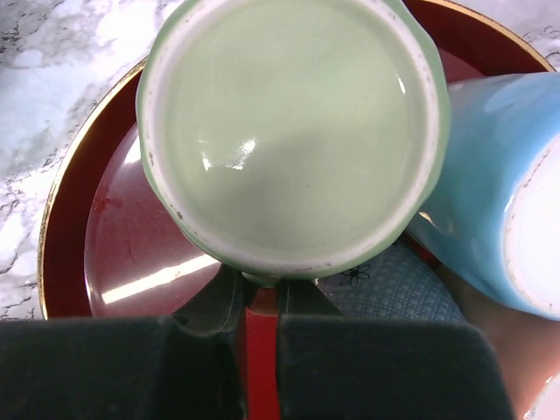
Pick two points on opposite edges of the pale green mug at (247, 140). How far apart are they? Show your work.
Actual size ≈ 8.0 cm
Edge pixels: (140, 140), (446, 140)
Size in pixels = 446 - 140 = 306 px
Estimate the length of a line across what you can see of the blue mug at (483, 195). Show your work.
Actual size ≈ 8.3 cm
Edge pixels: (483, 79), (483, 292)
Size in pixels = 292 - 79 = 213 px
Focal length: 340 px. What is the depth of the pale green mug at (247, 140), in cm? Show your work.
Distance from the camera = focal length * actual size / size in pixels = 340 * 8.0 / 306 = 8.9 cm
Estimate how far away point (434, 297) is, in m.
0.138
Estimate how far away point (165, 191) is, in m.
0.089
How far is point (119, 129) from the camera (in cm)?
15.9
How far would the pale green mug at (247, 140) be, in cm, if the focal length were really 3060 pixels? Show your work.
Distance from the camera = focal length * actual size / size in pixels = 3060 * 8.0 / 306 = 80.0 cm
